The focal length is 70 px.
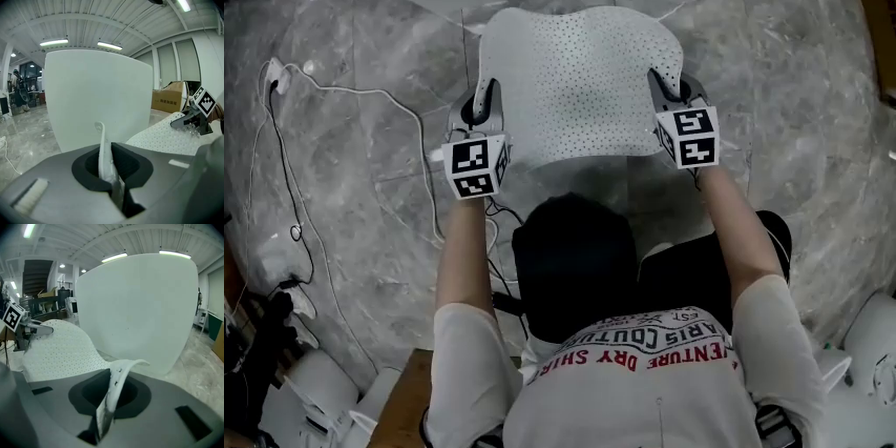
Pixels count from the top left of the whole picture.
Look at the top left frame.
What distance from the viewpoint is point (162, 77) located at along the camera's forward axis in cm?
237.2

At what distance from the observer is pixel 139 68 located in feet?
1.254

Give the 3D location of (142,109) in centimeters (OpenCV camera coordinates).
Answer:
(22.9, -1.4, 47.9)

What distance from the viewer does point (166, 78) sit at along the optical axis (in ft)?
7.320

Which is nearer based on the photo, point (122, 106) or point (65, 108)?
point (65, 108)

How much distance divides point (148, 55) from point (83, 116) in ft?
14.134

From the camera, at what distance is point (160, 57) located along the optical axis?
82.37 inches

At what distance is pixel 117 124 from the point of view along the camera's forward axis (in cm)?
41.9

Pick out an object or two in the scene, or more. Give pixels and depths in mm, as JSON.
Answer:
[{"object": "tub wall", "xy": [99, 96], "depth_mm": 329}]

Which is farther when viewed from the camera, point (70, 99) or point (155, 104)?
point (155, 104)

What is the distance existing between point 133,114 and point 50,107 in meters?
0.496

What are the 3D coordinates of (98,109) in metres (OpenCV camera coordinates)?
(-0.071, -0.015, 0.344)

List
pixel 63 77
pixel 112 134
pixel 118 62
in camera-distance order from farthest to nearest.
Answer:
pixel 112 134
pixel 118 62
pixel 63 77

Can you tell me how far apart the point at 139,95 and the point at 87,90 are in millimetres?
339

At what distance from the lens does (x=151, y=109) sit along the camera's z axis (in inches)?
56.73

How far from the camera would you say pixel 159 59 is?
2160 millimetres

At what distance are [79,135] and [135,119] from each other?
391 mm

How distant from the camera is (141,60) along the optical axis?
3040mm
